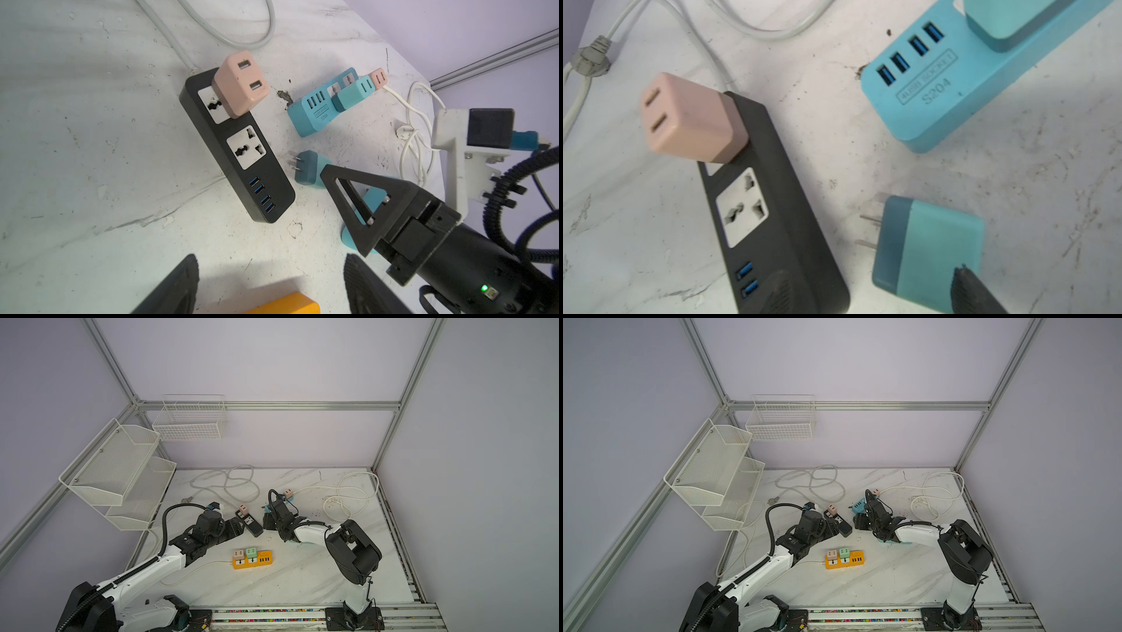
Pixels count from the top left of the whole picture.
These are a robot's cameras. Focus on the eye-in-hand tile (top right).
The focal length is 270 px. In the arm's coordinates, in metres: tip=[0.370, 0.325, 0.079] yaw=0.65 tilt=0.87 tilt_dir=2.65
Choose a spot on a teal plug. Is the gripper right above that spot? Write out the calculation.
Teal plug: pixel (928, 254)
Where the gripper would land: (895, 268)
Offset right in the picture ≈ 0.016 m
Offset up in the picture ≈ 0.006 m
Picture right, in the arm's axes = (cos(yaw), sin(yaw)) = (cos(0.65), sin(0.65)) = (0.796, 0.605)
Picture up, in the arm's axes = (-sin(yaw), cos(yaw)) = (-0.605, 0.796)
Move = offset right * picture right + offset up * picture up = 0.016 * (0.796, 0.605) + 0.006 * (-0.605, 0.796) = (0.009, 0.014) m
Goal = tip + move = (0.370, 0.325) + (0.009, 0.014) = (0.379, 0.339) m
Length of the move = sqrt(0.009^2 + 0.014^2) = 0.017 m
Lined up (within 0.02 m)? 0.017 < 0.02, so yes
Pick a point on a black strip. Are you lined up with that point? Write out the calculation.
Black strip: pixel (806, 238)
Where the gripper would land: (895, 268)
Offset right in the picture ≈ -0.058 m
Offset up in the picture ≈ 0.010 m
Picture right, in the arm's axes = (cos(yaw), sin(yaw)) = (cos(0.65), sin(0.65)) = (0.796, 0.605)
Picture up, in the arm's axes = (-sin(yaw), cos(yaw)) = (-0.605, 0.796)
Move = offset right * picture right + offset up * picture up = -0.058 * (0.796, 0.605) + 0.010 * (-0.605, 0.796) = (-0.052, -0.027) m
Goal = tip + move = (0.370, 0.325) + (-0.052, -0.027) = (0.318, 0.298) m
Length of the move = sqrt((-0.052)^2 + (-0.027)^2) = 0.059 m
Lined up (within 0.02 m)? 0.059 >= 0.02, so no
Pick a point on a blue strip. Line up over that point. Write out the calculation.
Blue strip: pixel (944, 96)
Where the gripper would land: (895, 268)
Offset right in the picture ≈ 0.029 m
Offset up in the picture ≈ 0.072 m
Picture right, in the arm's axes = (cos(yaw), sin(yaw)) = (cos(0.65), sin(0.65)) = (0.796, 0.605)
Picture up, in the arm's axes = (-sin(yaw), cos(yaw)) = (-0.605, 0.796)
Move = offset right * picture right + offset up * picture up = 0.029 * (0.796, 0.605) + 0.072 * (-0.605, 0.796) = (-0.020, 0.075) m
Goal = tip + move = (0.370, 0.325) + (-0.020, 0.075) = (0.350, 0.400) m
Length of the move = sqrt((-0.020)^2 + 0.075^2) = 0.078 m
Lined up already (within 0.02 m)? 0.078 >= 0.02, so no
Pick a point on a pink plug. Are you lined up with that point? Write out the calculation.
Pink plug: pixel (691, 120)
Where the gripper would land: (895, 268)
Offset right in the picture ≈ -0.095 m
Offset up in the picture ≈ 0.067 m
Picture right, in the arm's axes = (cos(yaw), sin(yaw)) = (cos(0.65), sin(0.65)) = (0.796, 0.605)
Picture up, in the arm's axes = (-sin(yaw), cos(yaw)) = (-0.605, 0.796)
Move = offset right * picture right + offset up * picture up = -0.095 * (0.796, 0.605) + 0.067 * (-0.605, 0.796) = (-0.116, -0.004) m
Goal = tip + move = (0.370, 0.325) + (-0.116, -0.004) = (0.254, 0.321) m
Length of the move = sqrt((-0.116)^2 + (-0.004)^2) = 0.116 m
Lined up (within 0.02 m)? 0.116 >= 0.02, so no
